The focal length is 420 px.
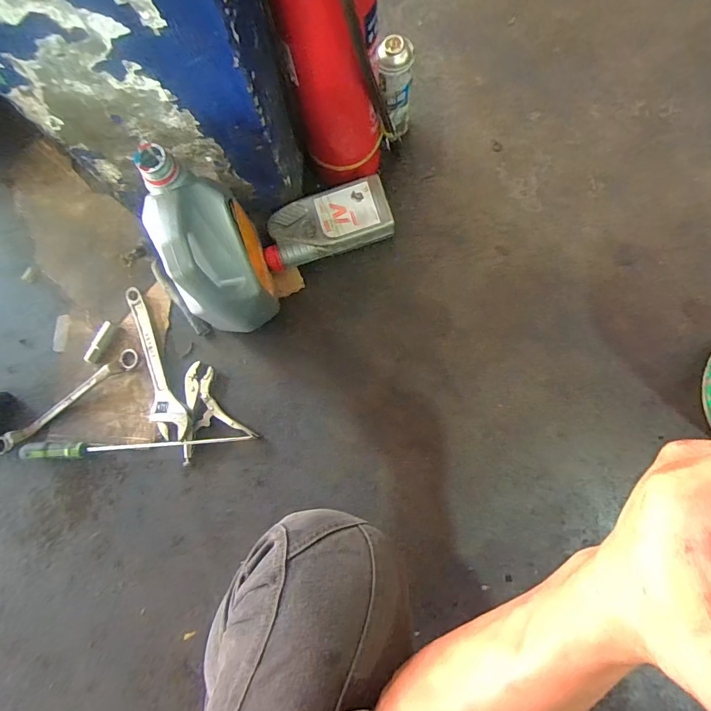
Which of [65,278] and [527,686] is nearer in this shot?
[527,686]

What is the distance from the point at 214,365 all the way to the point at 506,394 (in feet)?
1.703

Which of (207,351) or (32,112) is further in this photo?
(207,351)

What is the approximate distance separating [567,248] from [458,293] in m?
0.217

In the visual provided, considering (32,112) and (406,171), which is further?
(406,171)

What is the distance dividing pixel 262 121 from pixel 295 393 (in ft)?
1.364

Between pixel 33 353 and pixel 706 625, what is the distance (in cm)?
94.6

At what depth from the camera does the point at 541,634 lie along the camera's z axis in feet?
0.735

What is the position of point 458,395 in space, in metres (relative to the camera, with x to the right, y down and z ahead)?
(0.182, 0.071, 0.727)

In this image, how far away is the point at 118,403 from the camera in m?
0.748

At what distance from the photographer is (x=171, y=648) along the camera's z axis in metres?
0.692

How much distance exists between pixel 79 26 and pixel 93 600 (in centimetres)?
84.9

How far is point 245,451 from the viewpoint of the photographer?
73.2 cm

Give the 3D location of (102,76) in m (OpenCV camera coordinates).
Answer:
(-0.280, -0.309, 0.473)

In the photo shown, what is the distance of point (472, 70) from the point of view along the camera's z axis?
32.69 inches

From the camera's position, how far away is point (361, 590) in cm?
30.1

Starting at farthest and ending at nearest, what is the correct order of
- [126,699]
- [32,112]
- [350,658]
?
[126,699], [32,112], [350,658]

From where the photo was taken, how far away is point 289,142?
0.691 meters

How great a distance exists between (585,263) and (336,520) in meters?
0.669

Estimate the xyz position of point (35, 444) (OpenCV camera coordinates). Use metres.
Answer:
(-0.596, 0.166, 0.779)

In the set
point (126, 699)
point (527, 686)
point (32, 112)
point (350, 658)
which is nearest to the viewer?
point (527, 686)

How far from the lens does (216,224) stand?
1.864 ft

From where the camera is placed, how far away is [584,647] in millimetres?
204
